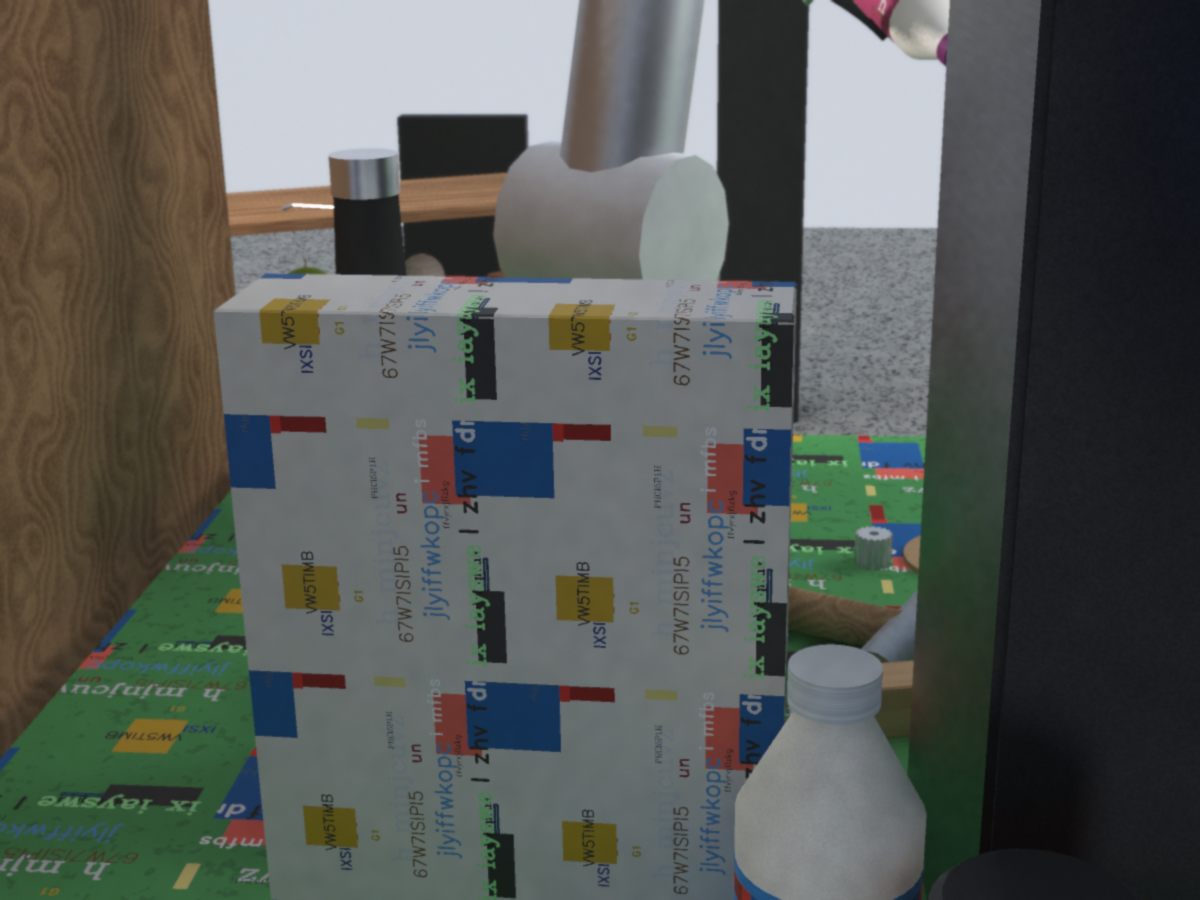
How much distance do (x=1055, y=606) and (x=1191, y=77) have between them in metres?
0.162

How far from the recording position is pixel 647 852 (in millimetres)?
593

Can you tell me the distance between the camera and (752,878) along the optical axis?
528 millimetres

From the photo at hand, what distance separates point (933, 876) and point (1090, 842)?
147 millimetres

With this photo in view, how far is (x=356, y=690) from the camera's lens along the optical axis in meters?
0.587

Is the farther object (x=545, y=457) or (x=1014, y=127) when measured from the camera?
(x=545, y=457)

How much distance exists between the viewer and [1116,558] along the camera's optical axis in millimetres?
495

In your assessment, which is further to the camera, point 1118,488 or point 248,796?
point 248,796

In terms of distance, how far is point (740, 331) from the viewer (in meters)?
0.523

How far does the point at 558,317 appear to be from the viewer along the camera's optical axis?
530 mm

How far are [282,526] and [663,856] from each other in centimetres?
18.3

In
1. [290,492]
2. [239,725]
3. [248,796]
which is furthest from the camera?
[239,725]

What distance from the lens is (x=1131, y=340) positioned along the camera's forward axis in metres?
0.472

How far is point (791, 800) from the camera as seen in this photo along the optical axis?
20.31 inches

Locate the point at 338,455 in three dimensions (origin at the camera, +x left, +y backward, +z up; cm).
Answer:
(9.0, -55.7, -0.2)

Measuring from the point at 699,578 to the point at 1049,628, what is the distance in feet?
0.385

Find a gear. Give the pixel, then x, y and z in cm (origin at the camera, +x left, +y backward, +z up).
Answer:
[873,548], at (-17.0, -101.1, -6.1)

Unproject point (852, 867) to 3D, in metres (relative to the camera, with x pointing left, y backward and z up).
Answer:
(-0.079, -0.509, -0.131)
